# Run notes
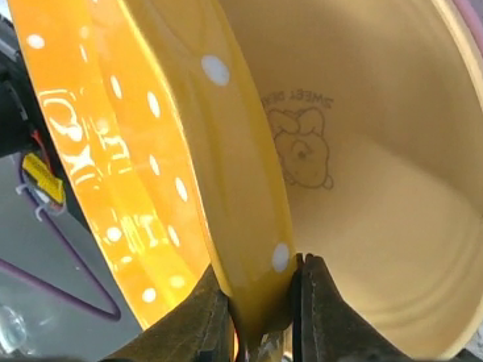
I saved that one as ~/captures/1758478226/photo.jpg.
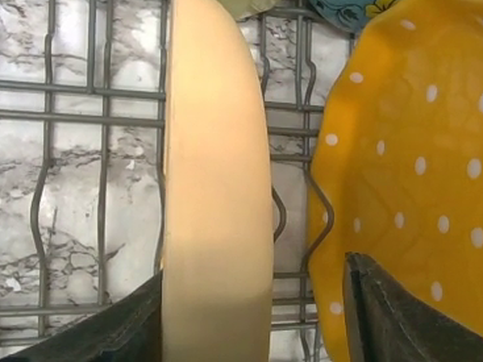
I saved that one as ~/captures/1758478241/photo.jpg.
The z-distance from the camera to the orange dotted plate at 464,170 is 7.7 in.
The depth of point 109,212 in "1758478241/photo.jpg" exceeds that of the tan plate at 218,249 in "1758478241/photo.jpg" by 7.6 in.
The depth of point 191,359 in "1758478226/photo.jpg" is 3.0 in.
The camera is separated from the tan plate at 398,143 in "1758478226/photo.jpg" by 7.1 in.
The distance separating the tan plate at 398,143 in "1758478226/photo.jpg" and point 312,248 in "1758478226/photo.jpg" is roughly 3.0 in.
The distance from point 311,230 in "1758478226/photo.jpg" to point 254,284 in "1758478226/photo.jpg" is 4.8 in.
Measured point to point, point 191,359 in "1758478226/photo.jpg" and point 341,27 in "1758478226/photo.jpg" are 5.5 in apart.
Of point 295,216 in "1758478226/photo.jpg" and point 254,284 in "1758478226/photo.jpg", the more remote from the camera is point 295,216 in "1758478226/photo.jpg".
